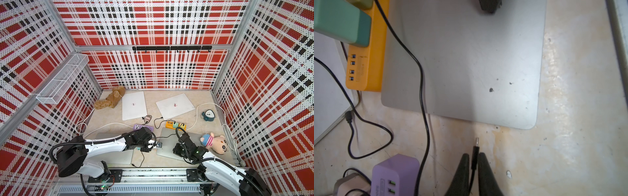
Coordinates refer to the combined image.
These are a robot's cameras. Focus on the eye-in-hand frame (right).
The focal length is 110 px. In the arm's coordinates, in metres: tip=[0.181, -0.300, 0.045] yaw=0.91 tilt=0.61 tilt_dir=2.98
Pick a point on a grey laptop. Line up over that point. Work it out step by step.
Grey laptop: pixel (467, 59)
Where the gripper would land: (482, 143)
Offset right in the image ≈ -0.012 m
Offset up in the image ≈ 0.091 m
Image right, in the arm's axes = (cos(yaw), sin(yaw)) = (cos(0.91), sin(0.91)) = (0.614, 0.790)
Image up, in the arm's axes = (-sin(yaw), cos(yaw)) = (-0.790, 0.614)
Move = offset right × image right + offset up × image up = -0.012 × (0.614, 0.790) + 0.091 × (-0.790, 0.614) = (-0.079, 0.046) m
Target = tip + move = (0.181, -0.300) + (-0.079, 0.046) = (0.102, -0.254) m
Distance to move = √((-0.079)² + 0.046²) = 0.091 m
Lined up to begin with (within 0.02 m)? 0.091 ≥ 0.02, so no
